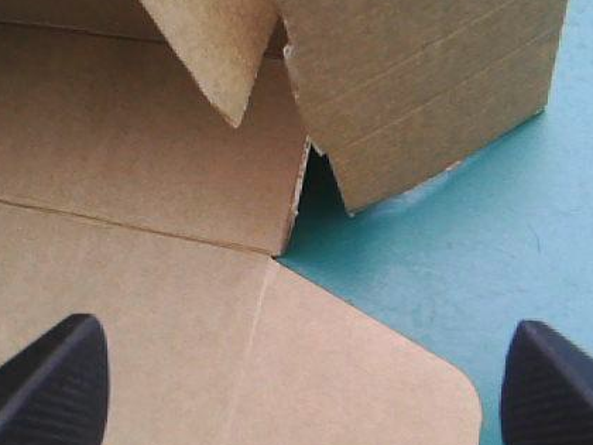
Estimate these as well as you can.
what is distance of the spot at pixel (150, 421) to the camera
31 centimetres
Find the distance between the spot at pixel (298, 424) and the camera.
29 centimetres
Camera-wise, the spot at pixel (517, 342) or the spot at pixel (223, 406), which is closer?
the spot at pixel (517, 342)
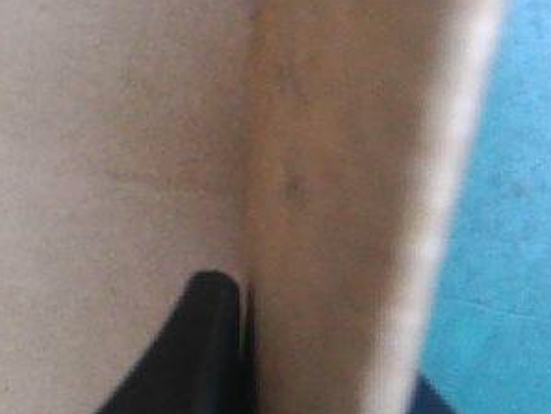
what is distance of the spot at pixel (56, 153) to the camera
16 centimetres
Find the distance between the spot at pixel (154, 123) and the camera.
15 centimetres
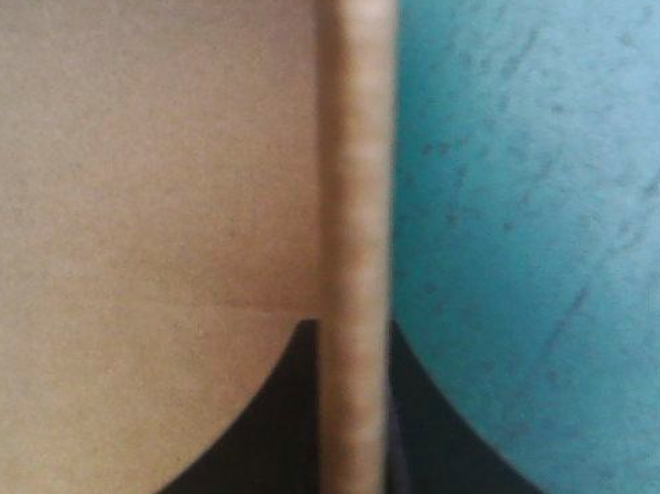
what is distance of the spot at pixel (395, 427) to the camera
9 centimetres
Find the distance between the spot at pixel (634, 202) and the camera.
18 centimetres
